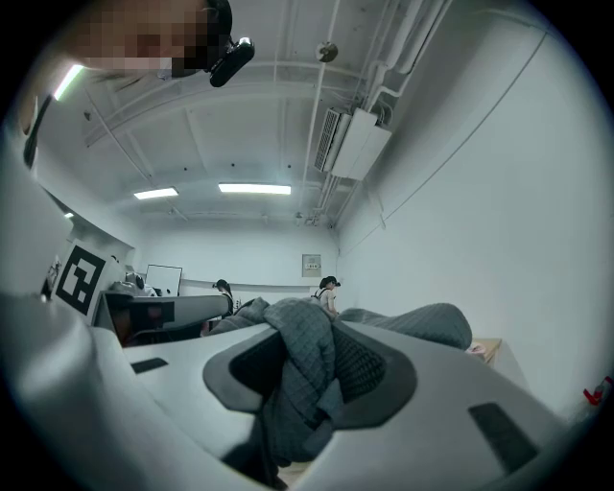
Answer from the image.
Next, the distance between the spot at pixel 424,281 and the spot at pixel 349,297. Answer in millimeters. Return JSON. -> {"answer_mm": 1845}
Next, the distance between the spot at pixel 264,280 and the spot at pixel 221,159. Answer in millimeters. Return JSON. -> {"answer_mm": 2639}
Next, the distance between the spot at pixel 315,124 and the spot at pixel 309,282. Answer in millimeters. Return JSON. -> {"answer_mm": 3076}
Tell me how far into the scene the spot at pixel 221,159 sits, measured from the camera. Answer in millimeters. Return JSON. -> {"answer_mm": 2197}
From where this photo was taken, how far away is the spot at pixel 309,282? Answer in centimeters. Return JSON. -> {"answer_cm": 332.0}
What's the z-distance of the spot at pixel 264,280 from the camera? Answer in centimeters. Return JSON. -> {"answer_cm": 314.6}
